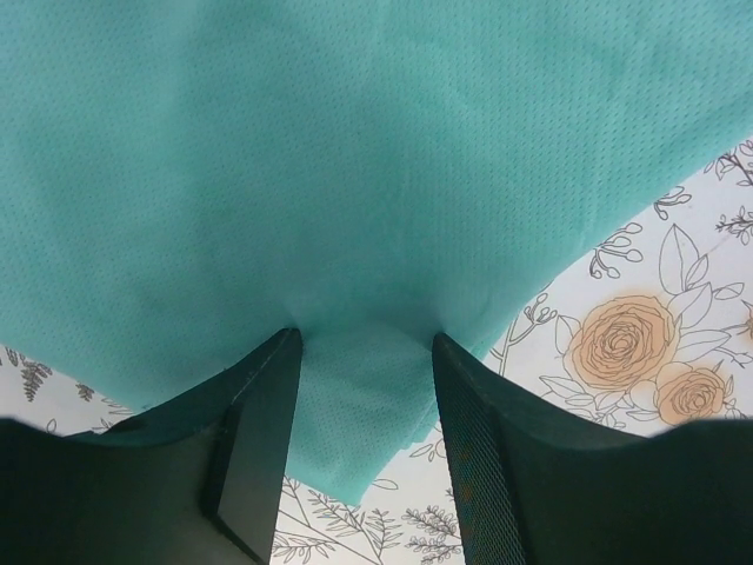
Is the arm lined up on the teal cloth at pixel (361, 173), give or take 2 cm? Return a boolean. False
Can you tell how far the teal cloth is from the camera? Approximately 13.4 cm.
